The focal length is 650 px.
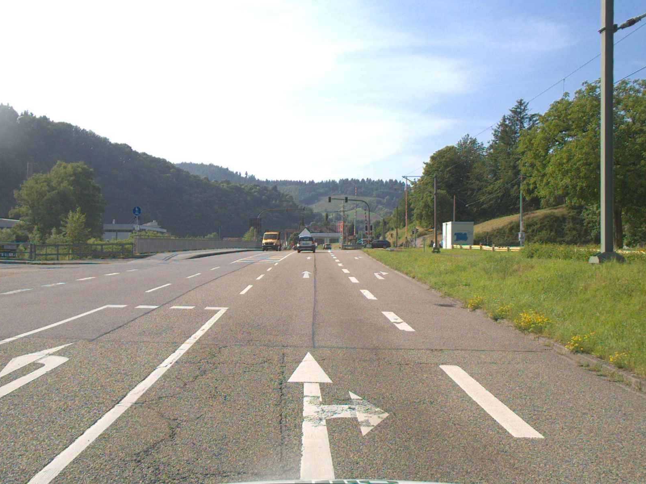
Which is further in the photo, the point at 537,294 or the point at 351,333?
the point at 537,294

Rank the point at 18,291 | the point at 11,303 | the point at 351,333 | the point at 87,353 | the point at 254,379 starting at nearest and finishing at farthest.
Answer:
the point at 254,379 → the point at 87,353 → the point at 351,333 → the point at 11,303 → the point at 18,291

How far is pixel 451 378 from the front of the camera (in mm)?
7119

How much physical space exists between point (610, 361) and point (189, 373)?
5.10m

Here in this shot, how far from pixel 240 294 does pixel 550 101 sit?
4044cm

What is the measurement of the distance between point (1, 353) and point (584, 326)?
7837 millimetres

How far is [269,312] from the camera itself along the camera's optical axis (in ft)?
40.9

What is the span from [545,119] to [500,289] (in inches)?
1482

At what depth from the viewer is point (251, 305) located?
1380 centimetres

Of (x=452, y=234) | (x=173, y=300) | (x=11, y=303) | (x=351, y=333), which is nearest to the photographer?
(x=351, y=333)

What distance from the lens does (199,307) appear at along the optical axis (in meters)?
13.1

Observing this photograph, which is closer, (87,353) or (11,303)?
(87,353)

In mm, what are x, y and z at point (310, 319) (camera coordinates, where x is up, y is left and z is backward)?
(-1328, 223, -11681)

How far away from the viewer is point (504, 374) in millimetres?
7315

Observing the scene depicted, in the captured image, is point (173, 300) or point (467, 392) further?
point (173, 300)

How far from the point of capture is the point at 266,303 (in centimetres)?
1428

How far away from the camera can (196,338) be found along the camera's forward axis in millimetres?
9193

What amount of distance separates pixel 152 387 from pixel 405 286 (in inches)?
568

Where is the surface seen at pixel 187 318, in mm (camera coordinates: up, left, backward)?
(-1265, 2345, -11226)

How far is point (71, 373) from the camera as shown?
21.7 feet

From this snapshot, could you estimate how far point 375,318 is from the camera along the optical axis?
11.9 meters

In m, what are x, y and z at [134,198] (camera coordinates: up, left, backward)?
(2.70, 12.22, -42.04)

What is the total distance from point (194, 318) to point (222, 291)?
16.8 ft
